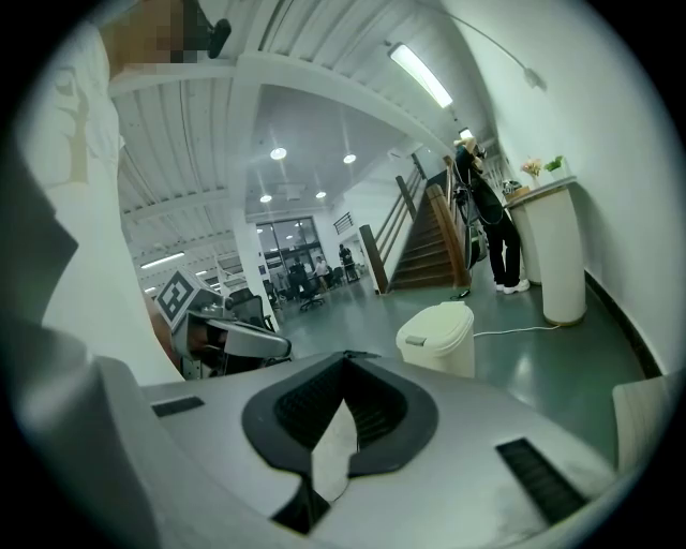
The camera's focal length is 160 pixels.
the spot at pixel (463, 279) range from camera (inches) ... 69.4
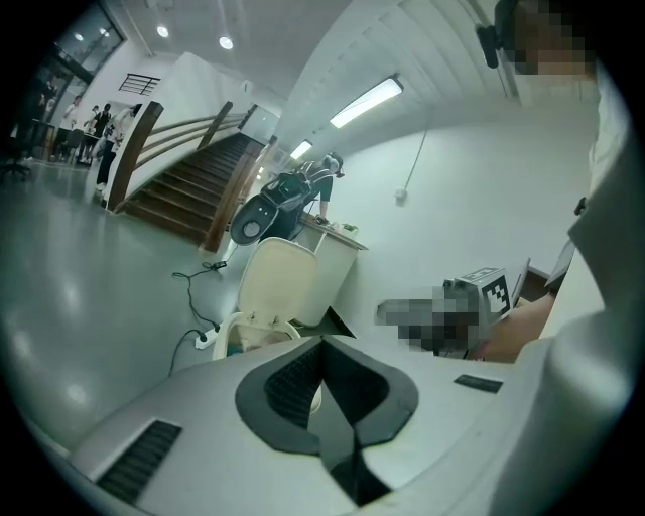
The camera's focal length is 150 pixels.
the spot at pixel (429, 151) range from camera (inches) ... 43.6
